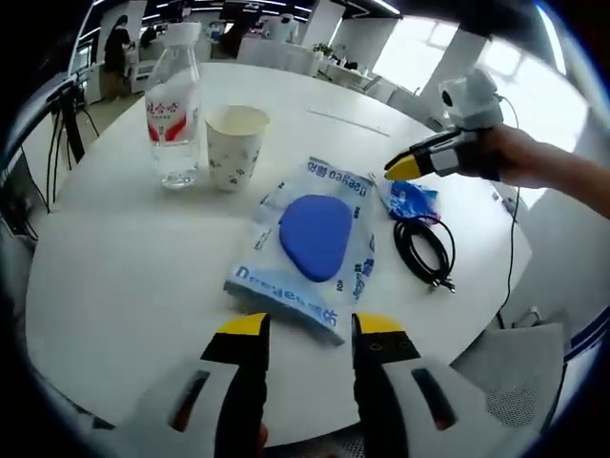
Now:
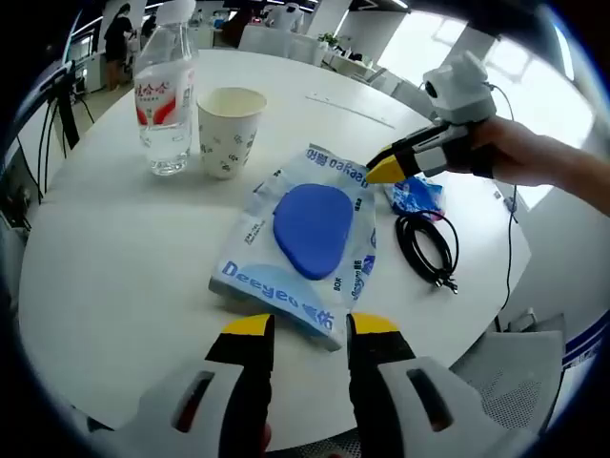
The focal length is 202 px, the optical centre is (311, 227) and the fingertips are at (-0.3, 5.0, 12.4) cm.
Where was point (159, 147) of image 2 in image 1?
[170, 162]
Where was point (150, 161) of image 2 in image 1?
[160, 175]
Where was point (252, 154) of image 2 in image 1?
[257, 167]
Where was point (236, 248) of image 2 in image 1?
[247, 254]
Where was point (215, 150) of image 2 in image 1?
[224, 165]
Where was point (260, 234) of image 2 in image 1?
[268, 241]
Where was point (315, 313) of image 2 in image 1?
[320, 312]
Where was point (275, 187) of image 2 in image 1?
[280, 198]
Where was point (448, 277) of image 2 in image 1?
[445, 277]
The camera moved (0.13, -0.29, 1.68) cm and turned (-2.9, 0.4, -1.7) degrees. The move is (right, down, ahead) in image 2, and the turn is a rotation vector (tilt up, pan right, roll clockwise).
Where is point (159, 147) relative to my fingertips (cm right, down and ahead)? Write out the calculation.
Match in image 1: (170, 162)
Lens distortion: too large to triangulate
Estimated depth ≈ 13.5 cm
Right of the camera ≈ -14.0 cm
Down from the camera ≈ -7.4 cm
From the fingertips = (right, down, depth) - fingertips = (-14.0, -7.4, 13.5) - (-0.3, 5.0, 12.4) = (-13.7, -12.4, 1.1) cm
Between the fingers? no
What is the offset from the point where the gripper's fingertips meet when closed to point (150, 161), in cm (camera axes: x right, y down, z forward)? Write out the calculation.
Match in image 1: (160, 175)
Lens distortion: too large to triangulate
Estimated depth ≈ 14.7 cm
Right of the camera ≈ -16.4 cm
Down from the camera ≈ -6.7 cm
From the fingertips = (right, down, depth) - fingertips = (-16.4, -6.7, 14.7) - (-0.3, 5.0, 12.4) = (-16.1, -11.7, 2.3) cm
Between the fingers? no
